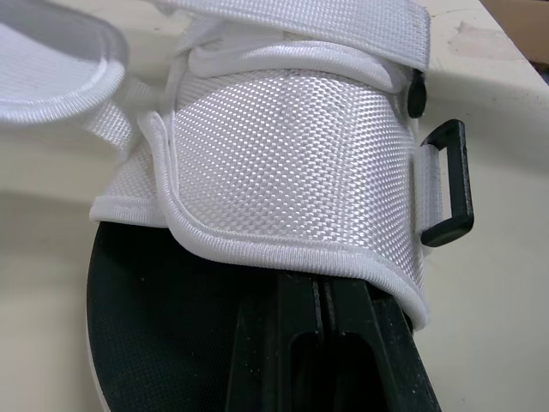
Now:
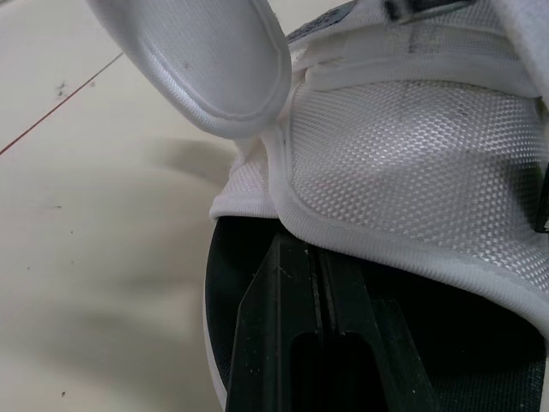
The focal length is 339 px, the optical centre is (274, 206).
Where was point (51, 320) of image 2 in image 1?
out of view
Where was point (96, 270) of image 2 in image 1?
out of view
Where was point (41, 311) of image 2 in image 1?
out of view
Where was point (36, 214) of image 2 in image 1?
out of view
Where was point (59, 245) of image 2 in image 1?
out of view
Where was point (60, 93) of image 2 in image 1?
out of view
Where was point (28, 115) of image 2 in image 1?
out of view
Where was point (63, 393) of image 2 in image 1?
out of view
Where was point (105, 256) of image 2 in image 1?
out of view
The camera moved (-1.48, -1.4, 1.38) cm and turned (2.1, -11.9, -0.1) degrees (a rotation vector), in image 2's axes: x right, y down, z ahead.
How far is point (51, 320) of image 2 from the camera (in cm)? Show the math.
Same point in image 1: out of view, so can't triangulate
Depth ≈ 11.1 cm
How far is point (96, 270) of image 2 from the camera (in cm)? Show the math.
Same point in image 1: out of view, so can't triangulate
Depth ≈ 12.4 cm
